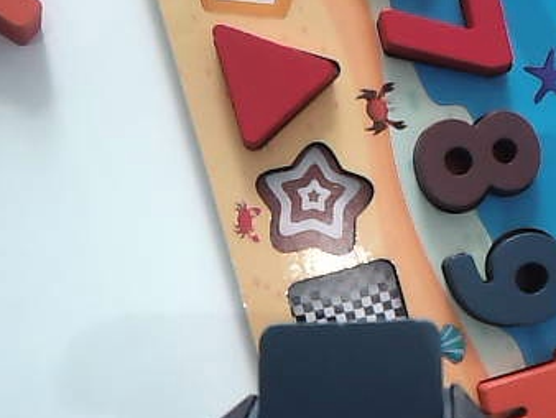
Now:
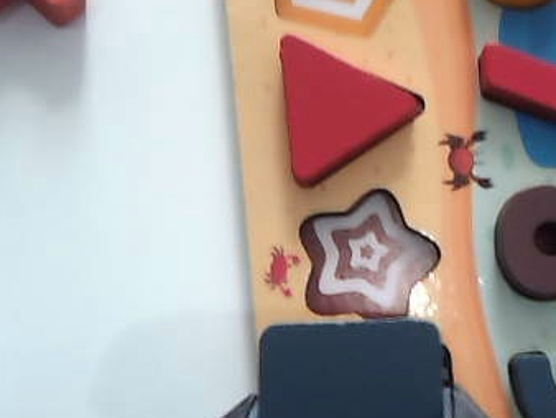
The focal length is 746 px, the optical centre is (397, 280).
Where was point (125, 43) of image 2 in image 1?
[79, 51]
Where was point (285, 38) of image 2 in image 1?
[216, 28]
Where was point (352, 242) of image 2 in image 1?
[300, 190]
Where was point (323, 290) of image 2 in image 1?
[283, 233]
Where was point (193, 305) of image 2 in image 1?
[177, 262]
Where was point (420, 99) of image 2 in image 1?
[335, 64]
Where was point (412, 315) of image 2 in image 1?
[359, 241]
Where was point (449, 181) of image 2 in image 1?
[370, 128]
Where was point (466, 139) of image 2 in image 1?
[378, 91]
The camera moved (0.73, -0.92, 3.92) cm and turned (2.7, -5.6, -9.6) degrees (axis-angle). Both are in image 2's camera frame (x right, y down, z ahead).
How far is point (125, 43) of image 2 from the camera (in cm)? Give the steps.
Same point in image 1: (79, 51)
Lens distortion: small
Without the rotation = (79, 51) rotated by (-2.7, 5.6, 9.6) degrees = (203, 54)
Disparity in x = 203 − 125 = 78 px
Pixels from centre = 203 − 397 = -194 px
Depth = (focal length × move right − pixels from centre × move ahead) / disparity = (746 × 0.73 − (-194) × 3.92) / 78 = (544.58 − (-760.48)) / 78 = 1305.06 / 78 = 16.7 cm
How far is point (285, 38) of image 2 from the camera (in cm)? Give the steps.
Same point in image 1: (216, 28)
Lens distortion: small
Without the rotation = (216, 28) rotated by (-2.7, 5.6, 9.6) degrees = (333, 50)
Disparity in x = 333 − 285 = 48 px
Pixels from centre = 333 − 397 = -64 px
Depth = (focal length × move right − pixels from centre × move ahead) / disparity = (746 × 0.73 − (-64) × 3.92) / 48 = (544.58 − (-250.88)) / 48 = 795.46 / 48 = 16.6 cm
